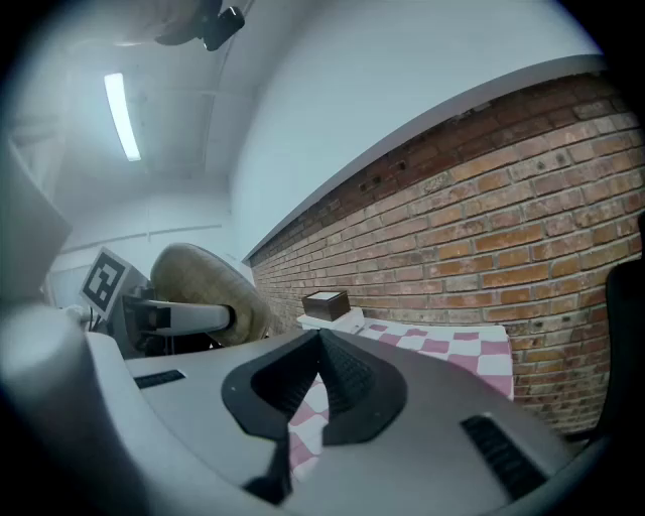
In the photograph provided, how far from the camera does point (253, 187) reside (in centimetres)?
131.5

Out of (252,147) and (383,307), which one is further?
(252,147)

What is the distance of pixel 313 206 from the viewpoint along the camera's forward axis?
91.8 centimetres

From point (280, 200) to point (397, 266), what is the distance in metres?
0.803

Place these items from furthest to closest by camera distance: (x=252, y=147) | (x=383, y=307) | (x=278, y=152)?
(x=252, y=147) → (x=278, y=152) → (x=383, y=307)

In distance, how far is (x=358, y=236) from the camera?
0.708 metres

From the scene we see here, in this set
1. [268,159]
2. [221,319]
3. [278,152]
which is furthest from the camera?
[268,159]

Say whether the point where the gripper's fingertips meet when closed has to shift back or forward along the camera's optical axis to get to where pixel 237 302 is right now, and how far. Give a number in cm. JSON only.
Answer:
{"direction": "forward", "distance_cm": 3.8}

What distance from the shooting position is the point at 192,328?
10.9 centimetres

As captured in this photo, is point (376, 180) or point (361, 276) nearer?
point (376, 180)

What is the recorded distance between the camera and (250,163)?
1.317 metres

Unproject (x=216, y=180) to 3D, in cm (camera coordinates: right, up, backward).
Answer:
(-188.3, 132.0, -213.3)

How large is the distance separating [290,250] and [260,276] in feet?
3.512

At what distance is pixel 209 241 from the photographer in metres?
2.010

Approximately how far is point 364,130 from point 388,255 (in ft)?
1.592

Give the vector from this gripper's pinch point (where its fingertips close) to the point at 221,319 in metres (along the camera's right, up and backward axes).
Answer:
(-0.096, -0.008, -0.020)

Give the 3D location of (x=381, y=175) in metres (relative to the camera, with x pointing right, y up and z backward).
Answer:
(0.230, 0.337, -0.565)

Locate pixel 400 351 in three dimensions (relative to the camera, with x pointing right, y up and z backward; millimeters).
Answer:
(41, -51, -71)

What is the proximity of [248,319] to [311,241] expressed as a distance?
2.838 feet

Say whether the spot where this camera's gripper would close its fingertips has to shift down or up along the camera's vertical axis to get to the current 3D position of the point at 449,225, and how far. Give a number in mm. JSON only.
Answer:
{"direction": "up", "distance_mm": 159}

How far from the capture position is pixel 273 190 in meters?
1.001

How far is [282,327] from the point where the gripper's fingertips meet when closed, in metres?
1.858

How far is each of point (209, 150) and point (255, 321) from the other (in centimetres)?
269.5

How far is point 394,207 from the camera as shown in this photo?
553 mm

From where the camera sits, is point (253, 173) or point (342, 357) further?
point (253, 173)

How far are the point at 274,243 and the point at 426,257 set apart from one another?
131.3cm

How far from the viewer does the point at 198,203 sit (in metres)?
1.936
